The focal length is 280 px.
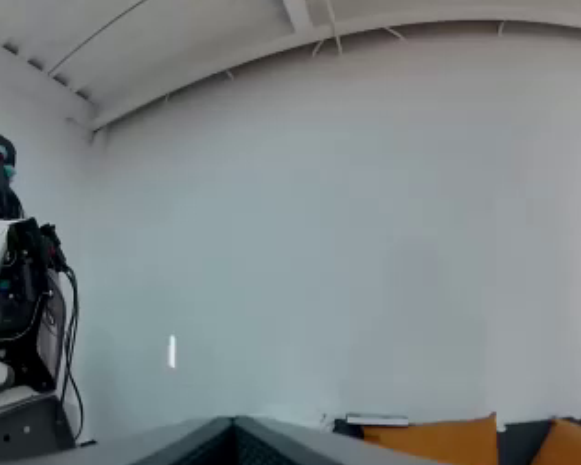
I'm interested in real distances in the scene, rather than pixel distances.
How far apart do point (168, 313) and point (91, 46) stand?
1.773 meters

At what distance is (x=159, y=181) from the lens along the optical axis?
5.361 ft

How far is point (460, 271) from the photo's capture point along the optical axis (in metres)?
1.059

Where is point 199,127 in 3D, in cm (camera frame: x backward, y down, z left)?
(-165.3, -67.2, 54.4)

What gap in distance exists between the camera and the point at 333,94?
1.443m

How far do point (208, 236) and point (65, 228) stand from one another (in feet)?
3.938

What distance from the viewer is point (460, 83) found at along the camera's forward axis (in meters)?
1.272

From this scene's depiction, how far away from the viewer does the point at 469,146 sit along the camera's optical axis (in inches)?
46.60

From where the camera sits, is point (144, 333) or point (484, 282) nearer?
point (484, 282)

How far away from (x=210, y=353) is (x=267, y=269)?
514 millimetres

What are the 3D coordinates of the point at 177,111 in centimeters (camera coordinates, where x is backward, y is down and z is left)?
(-176.1, -85.9, 73.7)

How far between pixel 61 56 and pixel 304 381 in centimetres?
243.1

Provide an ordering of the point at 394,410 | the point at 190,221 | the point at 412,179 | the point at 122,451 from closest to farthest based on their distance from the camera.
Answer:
the point at 122,451 < the point at 394,410 < the point at 412,179 < the point at 190,221

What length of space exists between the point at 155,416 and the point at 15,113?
221.1cm

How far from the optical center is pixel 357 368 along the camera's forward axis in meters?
1.056

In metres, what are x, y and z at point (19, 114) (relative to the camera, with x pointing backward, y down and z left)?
(-1.305, -0.911, 1.766)

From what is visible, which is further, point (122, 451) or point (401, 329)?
point (401, 329)

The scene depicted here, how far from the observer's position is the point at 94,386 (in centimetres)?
136.2

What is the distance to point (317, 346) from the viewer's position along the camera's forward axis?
1125mm

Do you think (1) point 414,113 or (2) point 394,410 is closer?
(2) point 394,410

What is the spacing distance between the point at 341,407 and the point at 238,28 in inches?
80.31

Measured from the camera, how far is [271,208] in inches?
53.72

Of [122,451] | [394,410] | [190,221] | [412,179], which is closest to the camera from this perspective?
[122,451]
